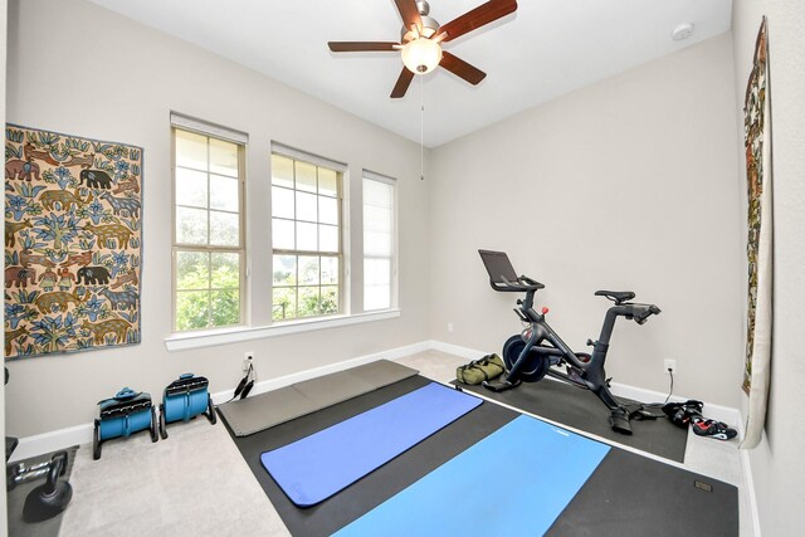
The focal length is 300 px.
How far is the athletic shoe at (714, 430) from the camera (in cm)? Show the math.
Edges: (691, 425), (737, 433)
Actual size across the view ≈ 35.8 cm
Apparent size = √((737 - 691)² + (433 - 425)²) = 47 px
Distance = focal length · actual size / apparent size = 300 · 35.8 / 47 = 228.5 cm
